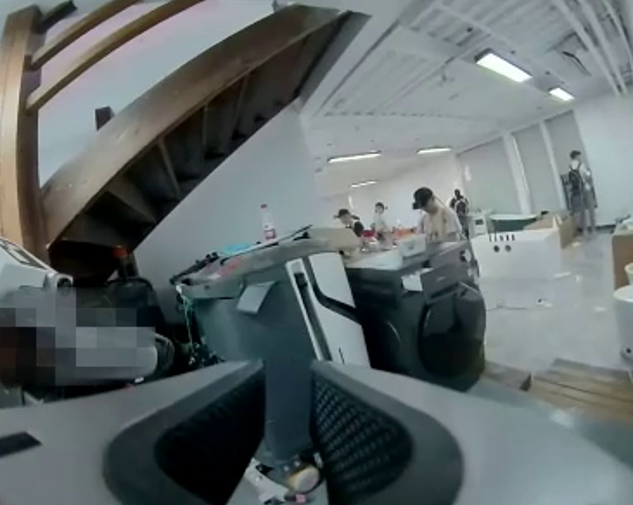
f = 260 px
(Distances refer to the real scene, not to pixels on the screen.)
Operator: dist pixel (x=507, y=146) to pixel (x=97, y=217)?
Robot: About 706 centimeters.
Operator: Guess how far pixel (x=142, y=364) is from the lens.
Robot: About 14 centimeters.
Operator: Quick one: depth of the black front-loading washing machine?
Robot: About 116 centimeters.
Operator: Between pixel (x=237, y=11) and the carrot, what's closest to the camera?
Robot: No carrot in this image.
